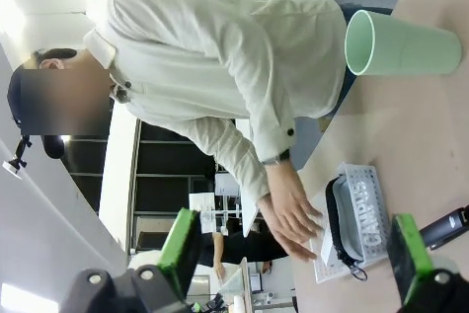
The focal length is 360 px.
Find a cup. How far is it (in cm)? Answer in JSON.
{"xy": [384, 44], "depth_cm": 42.8}
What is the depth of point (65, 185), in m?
2.98
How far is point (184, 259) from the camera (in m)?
0.11
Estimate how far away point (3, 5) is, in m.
4.20
